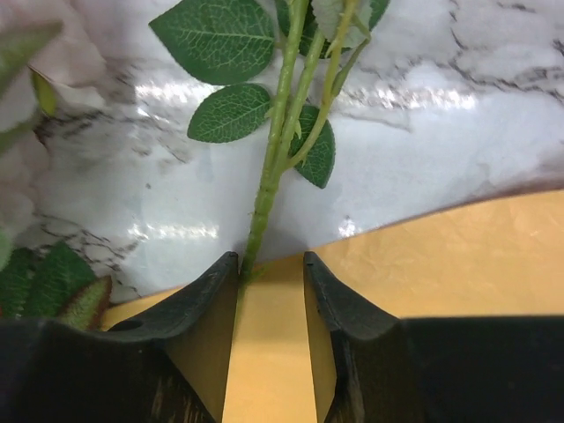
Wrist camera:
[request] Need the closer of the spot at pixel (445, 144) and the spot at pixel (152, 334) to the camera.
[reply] The spot at pixel (152, 334).
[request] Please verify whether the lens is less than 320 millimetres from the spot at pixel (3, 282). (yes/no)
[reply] Yes.
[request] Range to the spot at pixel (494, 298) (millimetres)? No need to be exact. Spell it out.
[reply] One hundred fifty-nine millimetres.
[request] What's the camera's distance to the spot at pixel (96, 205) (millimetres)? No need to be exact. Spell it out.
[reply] One hundred forty-five millimetres.
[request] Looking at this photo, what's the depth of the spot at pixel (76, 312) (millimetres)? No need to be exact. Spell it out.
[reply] One hundred forty-five millimetres.
